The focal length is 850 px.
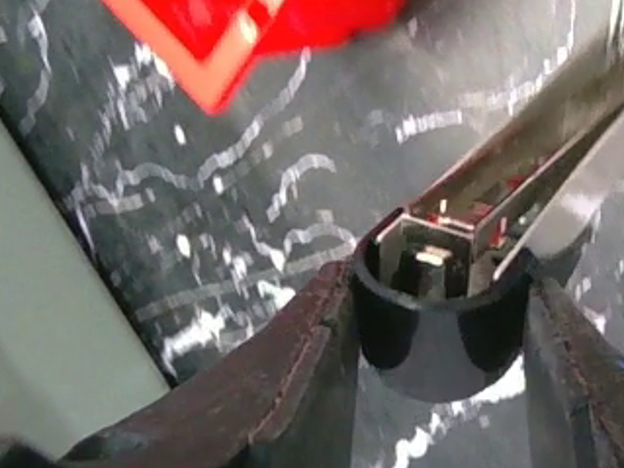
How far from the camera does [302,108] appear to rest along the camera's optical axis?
1.074ft

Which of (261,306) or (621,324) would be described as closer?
(621,324)

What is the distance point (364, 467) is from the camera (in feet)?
1.179

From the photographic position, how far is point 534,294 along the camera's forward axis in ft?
0.432

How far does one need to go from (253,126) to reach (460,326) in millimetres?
222

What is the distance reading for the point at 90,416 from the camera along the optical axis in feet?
1.178

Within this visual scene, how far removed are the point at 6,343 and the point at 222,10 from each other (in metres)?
0.160

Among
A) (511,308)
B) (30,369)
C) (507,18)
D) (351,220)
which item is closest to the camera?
(511,308)

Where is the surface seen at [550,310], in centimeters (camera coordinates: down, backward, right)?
(1.1, -11.9, 3.5)

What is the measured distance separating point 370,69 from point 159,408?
0.231 metres

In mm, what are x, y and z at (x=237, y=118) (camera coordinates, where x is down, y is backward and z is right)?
(-46, -346, -28)

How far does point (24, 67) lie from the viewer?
0.405 meters

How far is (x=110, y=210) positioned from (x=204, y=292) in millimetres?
59

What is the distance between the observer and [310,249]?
34.4 cm

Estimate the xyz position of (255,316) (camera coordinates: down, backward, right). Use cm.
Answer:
(3.4, -36.9, -2.2)

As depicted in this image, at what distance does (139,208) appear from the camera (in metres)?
0.389

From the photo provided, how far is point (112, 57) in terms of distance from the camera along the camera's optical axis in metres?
0.374

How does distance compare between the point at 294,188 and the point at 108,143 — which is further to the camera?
the point at 108,143

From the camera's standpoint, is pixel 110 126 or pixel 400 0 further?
pixel 110 126

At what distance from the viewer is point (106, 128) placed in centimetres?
38.7

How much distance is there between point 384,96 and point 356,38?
0.023 meters

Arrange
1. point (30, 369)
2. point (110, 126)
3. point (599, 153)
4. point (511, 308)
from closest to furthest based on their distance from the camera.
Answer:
1. point (511, 308)
2. point (599, 153)
3. point (30, 369)
4. point (110, 126)

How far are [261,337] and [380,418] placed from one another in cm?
24.6
